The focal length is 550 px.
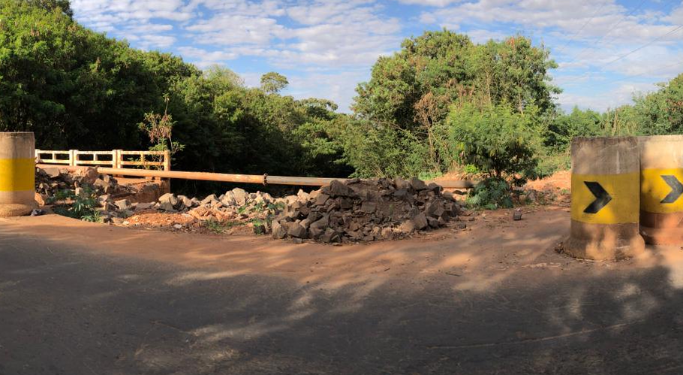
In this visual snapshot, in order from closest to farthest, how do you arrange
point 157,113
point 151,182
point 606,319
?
point 606,319, point 151,182, point 157,113

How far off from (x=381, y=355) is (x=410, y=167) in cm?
2430

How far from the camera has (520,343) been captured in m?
3.91

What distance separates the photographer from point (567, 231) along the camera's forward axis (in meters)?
7.57

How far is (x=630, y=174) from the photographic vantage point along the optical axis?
609 centimetres

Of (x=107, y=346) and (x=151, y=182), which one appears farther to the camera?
(x=151, y=182)

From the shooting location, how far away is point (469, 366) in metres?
3.59

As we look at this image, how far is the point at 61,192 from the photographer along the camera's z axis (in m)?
13.7

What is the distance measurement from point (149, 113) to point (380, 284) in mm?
30209

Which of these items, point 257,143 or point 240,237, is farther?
point 257,143

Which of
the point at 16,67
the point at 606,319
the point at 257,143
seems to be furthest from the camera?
the point at 257,143

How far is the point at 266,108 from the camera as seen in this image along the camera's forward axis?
46.5m

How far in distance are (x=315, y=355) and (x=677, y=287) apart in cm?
340

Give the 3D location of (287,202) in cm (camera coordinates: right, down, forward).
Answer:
(-93, 26, 979)

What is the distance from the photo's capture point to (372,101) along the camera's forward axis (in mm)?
30160

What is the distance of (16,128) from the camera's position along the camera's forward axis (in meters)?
31.2

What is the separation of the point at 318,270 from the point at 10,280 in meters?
3.07

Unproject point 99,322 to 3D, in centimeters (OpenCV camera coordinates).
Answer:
(-189, 105, 453)

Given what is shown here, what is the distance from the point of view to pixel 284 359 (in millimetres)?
3766

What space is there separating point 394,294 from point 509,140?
281 inches

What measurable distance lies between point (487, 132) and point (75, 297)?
8.79 metres

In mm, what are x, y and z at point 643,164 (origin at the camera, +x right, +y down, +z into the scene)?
(3723, -275, 6600)

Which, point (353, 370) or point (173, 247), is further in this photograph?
point (173, 247)
